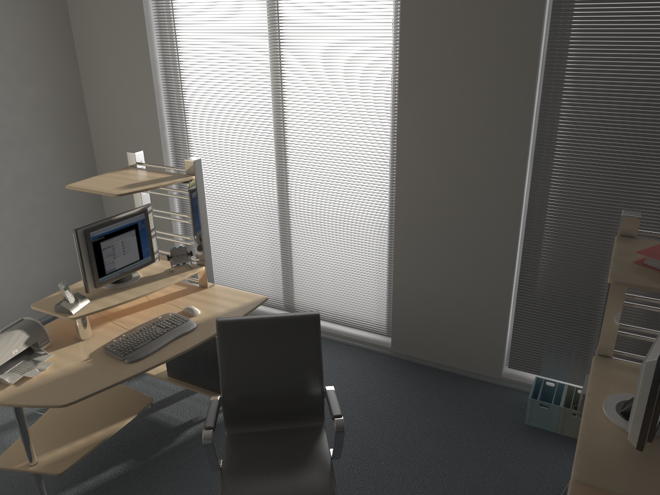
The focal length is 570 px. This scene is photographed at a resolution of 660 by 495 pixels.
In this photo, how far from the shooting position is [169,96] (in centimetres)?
443

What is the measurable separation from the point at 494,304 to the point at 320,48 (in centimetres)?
205

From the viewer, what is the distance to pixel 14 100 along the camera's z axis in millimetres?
4257

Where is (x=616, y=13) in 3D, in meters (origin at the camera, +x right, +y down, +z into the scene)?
(1.45, -1.18, 2.90)

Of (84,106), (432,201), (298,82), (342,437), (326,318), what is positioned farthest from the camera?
(84,106)

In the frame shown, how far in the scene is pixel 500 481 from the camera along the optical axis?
308 centimetres

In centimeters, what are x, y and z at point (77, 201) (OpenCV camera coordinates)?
(-216, -40, 490)

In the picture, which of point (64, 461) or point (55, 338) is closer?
point (64, 461)

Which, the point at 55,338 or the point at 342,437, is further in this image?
the point at 55,338

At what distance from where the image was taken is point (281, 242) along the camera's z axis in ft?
14.5

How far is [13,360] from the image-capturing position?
2877 mm

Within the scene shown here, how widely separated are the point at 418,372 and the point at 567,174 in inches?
65.4

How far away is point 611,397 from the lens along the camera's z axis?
90.8 inches

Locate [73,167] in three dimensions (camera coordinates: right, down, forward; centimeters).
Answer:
(-216, -68, 481)

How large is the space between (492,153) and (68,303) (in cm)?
253

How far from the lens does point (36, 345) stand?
2.98 meters

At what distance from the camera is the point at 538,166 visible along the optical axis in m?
3.34

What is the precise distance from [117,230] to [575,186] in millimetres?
2624

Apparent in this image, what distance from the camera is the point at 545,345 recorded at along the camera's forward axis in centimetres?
371

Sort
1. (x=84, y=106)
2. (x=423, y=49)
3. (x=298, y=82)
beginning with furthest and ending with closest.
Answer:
1. (x=84, y=106)
2. (x=298, y=82)
3. (x=423, y=49)

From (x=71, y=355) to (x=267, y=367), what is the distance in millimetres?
1088

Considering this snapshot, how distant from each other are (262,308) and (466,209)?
79.9 inches

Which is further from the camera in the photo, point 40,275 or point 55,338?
point 40,275
